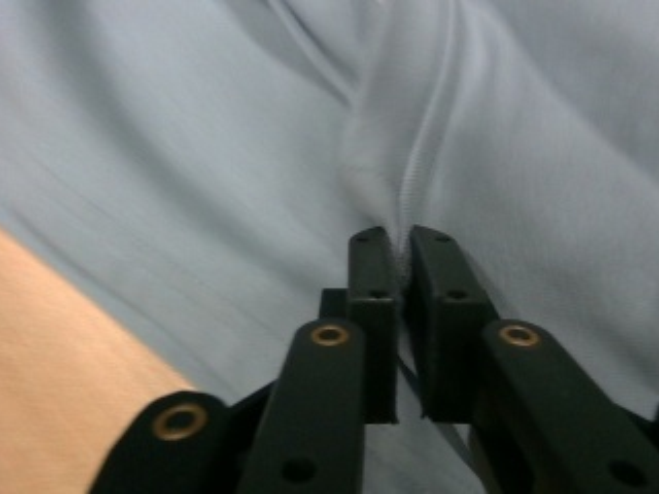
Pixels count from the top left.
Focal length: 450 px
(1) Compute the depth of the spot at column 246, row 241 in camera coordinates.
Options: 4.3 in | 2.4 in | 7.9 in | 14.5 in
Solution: 4.3 in
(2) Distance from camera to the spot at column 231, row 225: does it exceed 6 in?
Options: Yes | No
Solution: No
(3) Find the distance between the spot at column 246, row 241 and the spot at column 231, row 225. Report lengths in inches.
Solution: 0.2 in
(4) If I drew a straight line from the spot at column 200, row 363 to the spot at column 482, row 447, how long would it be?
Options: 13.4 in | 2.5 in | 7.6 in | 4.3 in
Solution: 2.5 in
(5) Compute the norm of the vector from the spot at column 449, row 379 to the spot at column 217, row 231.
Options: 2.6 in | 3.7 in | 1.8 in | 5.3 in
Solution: 2.6 in
